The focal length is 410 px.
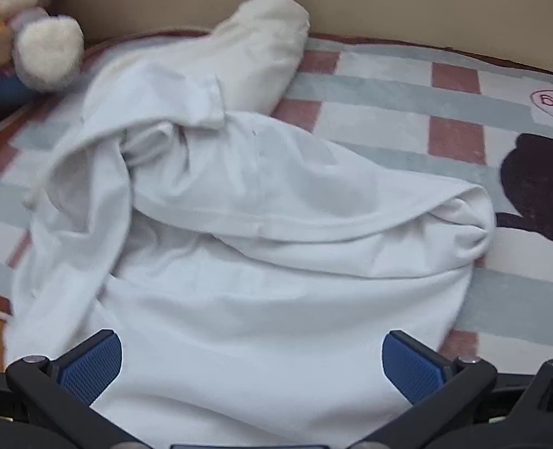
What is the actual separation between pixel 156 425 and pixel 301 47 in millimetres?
507

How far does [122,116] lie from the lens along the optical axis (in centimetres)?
33.3

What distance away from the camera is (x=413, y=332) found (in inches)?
11.30

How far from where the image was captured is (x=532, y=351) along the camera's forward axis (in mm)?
284

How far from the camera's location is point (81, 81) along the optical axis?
635 millimetres

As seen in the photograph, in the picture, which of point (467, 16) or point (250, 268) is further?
point (467, 16)

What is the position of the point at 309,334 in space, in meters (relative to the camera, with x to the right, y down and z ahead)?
(0.024, 0.077, 0.282)

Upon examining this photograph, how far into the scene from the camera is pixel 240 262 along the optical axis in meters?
0.335

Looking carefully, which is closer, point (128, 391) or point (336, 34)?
point (128, 391)

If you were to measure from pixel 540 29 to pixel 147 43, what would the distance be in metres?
0.654

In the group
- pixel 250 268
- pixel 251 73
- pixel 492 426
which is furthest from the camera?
pixel 251 73

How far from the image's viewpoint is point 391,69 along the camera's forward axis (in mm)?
533

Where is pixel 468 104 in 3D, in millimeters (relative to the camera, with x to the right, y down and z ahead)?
(250, -156, 473)

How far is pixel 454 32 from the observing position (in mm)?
524

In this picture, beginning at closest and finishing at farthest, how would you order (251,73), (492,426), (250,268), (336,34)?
(492,426), (250,268), (251,73), (336,34)

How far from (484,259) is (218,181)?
24.9 centimetres

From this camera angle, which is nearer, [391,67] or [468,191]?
[468,191]

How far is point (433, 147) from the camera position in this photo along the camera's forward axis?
0.435 metres

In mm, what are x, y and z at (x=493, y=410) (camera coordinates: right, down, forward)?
(56, 46, 85)

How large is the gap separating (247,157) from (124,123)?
11.1 centimetres

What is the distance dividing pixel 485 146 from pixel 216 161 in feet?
1.010

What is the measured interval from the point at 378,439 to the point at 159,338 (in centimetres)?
23.4

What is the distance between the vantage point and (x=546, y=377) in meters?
0.078
